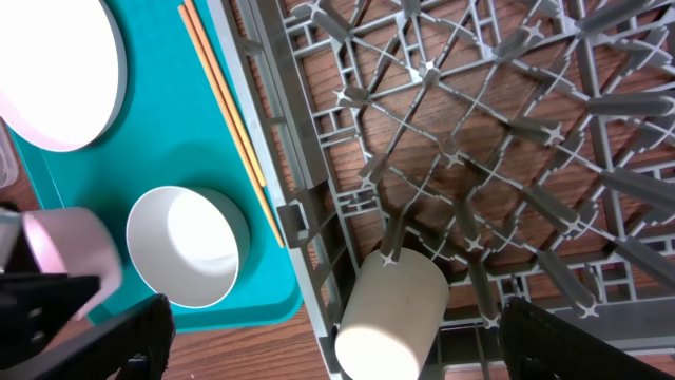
Relative to the gripper's fingertips, the closer of the teal tray near (x=165, y=146) and the grey dish rack near (x=627, y=318) is the grey dish rack.
the on-screen vertical direction for getting the bowl near (x=188, y=239) to the grey dish rack near (x=627, y=318) is down
With the camera unmoved, the horizontal direction the bowl near (x=188, y=239) must move in to be centred is right.
